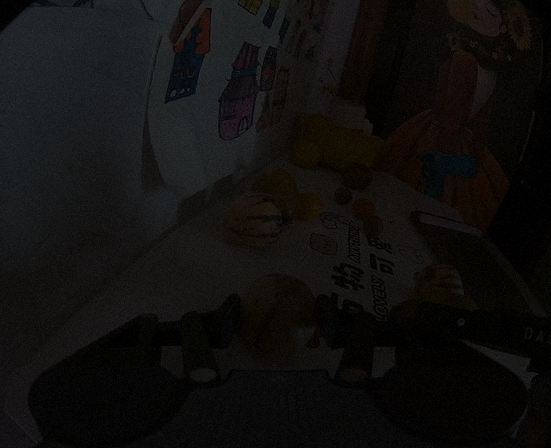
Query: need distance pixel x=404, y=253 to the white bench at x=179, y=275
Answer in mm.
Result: 267
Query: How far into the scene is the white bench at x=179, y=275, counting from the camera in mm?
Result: 179
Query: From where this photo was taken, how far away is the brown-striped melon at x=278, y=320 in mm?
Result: 127
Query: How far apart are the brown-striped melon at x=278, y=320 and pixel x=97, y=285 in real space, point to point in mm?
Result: 128
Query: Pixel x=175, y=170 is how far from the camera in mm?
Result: 173
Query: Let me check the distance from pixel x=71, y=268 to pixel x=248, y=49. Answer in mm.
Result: 252
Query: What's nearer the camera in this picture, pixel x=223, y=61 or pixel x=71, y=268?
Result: pixel x=71, y=268
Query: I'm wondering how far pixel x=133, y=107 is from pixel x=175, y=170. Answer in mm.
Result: 59
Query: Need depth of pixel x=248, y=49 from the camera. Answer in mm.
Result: 209
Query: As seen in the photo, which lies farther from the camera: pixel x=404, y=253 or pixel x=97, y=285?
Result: pixel x=404, y=253
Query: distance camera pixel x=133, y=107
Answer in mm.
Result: 126
